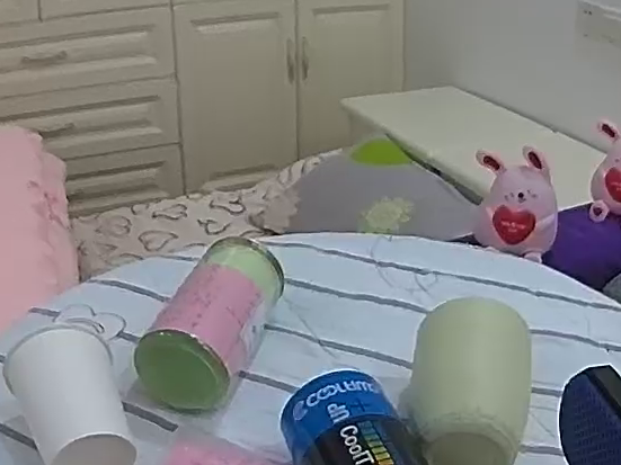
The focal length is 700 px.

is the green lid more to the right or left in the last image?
Left.

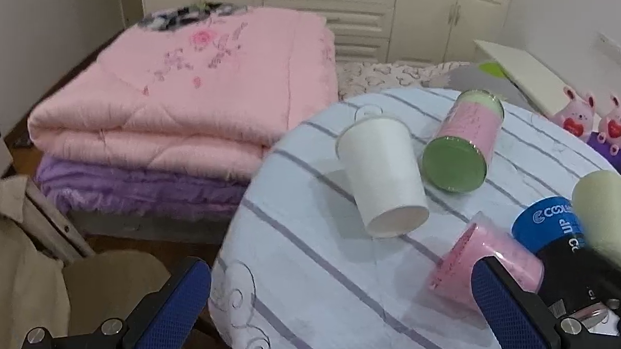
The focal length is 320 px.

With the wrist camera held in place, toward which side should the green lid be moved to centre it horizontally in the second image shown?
Left.

